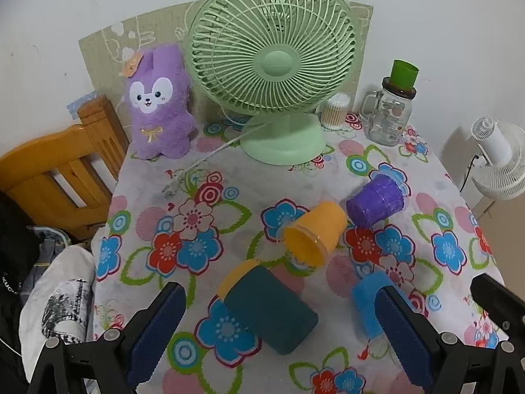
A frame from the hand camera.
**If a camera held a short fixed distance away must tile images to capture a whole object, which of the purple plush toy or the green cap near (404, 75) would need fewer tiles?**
The green cap.

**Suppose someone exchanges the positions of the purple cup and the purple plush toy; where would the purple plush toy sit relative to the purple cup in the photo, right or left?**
Right.

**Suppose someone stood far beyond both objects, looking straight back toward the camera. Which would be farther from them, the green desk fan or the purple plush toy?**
The green desk fan.

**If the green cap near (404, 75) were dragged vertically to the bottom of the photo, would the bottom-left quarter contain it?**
No.

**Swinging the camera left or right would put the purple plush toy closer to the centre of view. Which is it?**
Left.

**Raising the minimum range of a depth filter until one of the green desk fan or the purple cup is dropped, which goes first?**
The green desk fan.

